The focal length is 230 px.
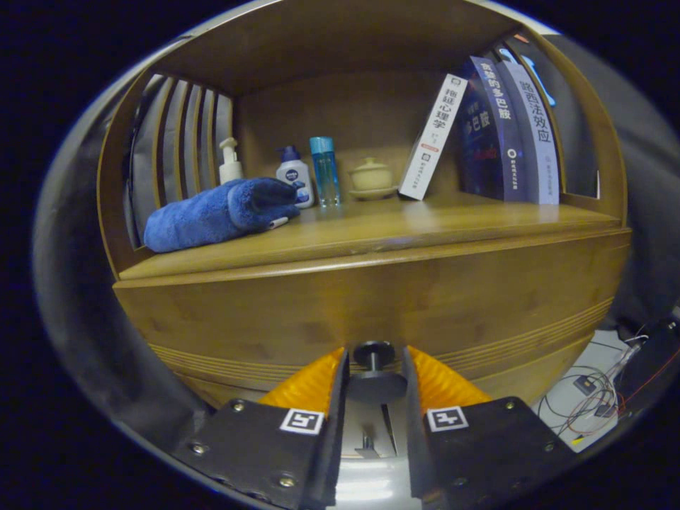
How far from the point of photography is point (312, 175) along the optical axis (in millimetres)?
430

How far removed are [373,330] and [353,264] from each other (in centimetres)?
5.0

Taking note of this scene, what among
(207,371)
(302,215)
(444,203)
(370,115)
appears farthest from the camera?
(370,115)

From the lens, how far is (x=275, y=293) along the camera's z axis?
0.433 ft

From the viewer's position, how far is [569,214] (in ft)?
0.419

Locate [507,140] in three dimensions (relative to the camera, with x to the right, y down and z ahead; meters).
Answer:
(0.195, -0.167, 0.194)

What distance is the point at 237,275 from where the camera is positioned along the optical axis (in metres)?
0.135

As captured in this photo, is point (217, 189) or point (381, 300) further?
point (217, 189)

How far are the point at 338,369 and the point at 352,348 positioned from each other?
30 mm

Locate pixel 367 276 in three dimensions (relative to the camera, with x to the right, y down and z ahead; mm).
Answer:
(14, 13, 123)

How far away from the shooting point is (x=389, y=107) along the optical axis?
0.385m

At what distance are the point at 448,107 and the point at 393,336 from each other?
13.15 inches

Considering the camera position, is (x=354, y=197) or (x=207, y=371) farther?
(x=354, y=197)

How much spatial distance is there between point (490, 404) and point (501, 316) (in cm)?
8.9

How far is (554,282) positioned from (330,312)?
0.161m

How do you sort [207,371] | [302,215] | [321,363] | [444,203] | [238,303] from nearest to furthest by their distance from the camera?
1. [321,363]
2. [238,303]
3. [207,371]
4. [444,203]
5. [302,215]

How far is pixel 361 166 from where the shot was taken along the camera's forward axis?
0.356 metres

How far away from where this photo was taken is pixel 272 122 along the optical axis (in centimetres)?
41.5

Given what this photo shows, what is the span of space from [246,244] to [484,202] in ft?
0.819

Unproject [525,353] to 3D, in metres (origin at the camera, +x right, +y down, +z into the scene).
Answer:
(0.151, 0.095, 0.130)

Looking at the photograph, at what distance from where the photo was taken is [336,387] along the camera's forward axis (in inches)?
3.59

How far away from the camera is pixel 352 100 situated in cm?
38.7

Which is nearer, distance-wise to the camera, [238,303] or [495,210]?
[238,303]
